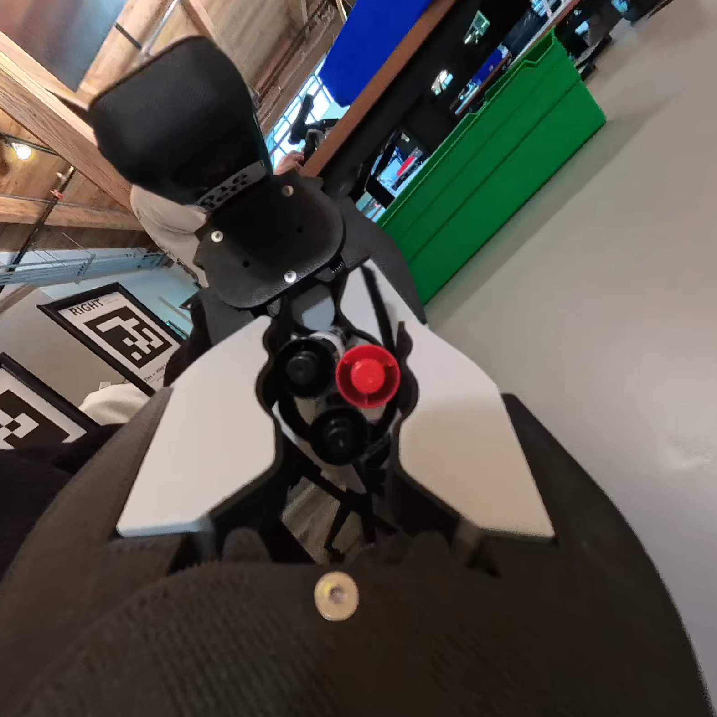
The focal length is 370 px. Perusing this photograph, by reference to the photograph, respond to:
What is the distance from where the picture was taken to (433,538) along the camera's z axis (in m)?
0.063

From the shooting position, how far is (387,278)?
0.563 feet

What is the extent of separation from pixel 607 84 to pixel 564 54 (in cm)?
17.3

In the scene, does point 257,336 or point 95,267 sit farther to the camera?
point 95,267

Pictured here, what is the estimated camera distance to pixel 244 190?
6.72 inches

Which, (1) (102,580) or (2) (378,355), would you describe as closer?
(1) (102,580)

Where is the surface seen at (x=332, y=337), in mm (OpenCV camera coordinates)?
(-11, -8, 136)

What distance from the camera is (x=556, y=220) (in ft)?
1.028

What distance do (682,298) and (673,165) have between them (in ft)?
0.423

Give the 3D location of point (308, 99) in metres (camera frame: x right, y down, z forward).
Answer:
(-0.133, -0.663, 0.894)

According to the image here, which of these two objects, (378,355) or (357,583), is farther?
(378,355)

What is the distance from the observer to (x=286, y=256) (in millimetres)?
171

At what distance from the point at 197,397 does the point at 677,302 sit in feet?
0.645

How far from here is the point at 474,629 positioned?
50 millimetres

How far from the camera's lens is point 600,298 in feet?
0.682

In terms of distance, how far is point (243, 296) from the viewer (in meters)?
0.172

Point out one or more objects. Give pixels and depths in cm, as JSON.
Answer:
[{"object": "grey table", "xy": [611, 331], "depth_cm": 18.6}, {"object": "red cap", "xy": [368, 376], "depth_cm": 10.3}]

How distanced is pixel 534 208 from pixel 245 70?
5.962m
